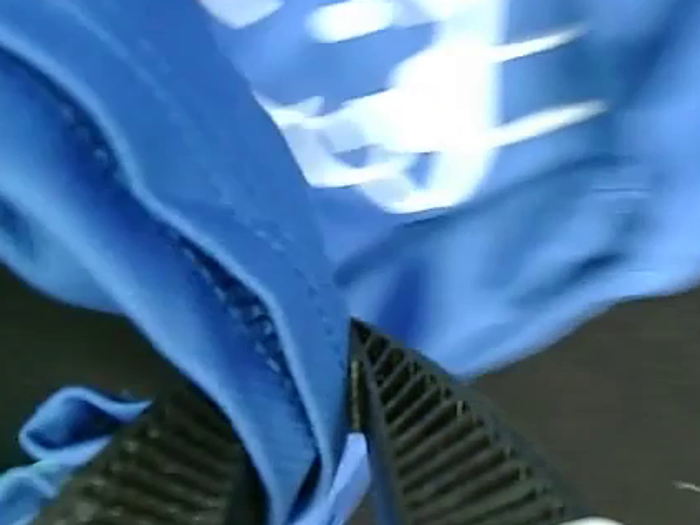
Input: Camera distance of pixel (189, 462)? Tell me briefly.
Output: From the lens, pixel (189, 462) is about 9.6 centimetres away.
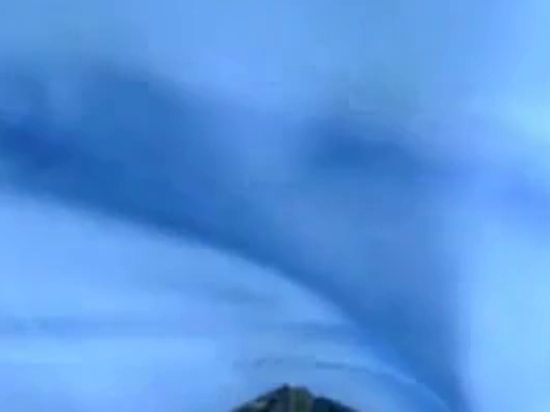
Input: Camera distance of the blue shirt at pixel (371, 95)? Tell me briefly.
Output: From the lens, the blue shirt at pixel (371, 95) is about 13.4 centimetres away.
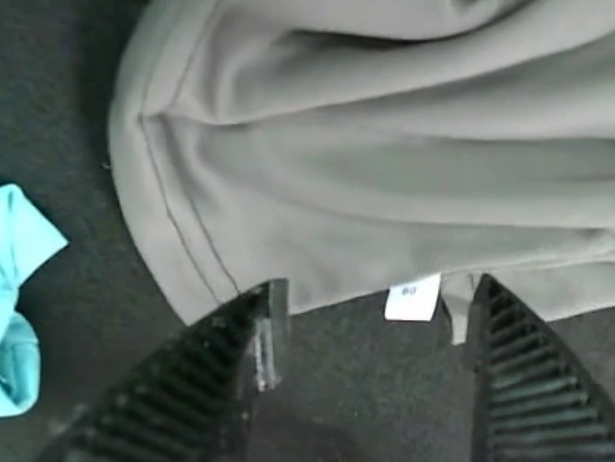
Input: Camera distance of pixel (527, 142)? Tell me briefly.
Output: From the lens, pixel (527, 142) is about 16.7 centimetres away.
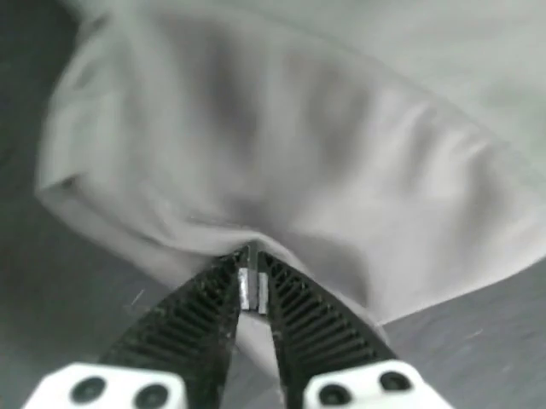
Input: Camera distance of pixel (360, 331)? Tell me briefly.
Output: From the lens, pixel (360, 331) is about 9.2 centimetres away.
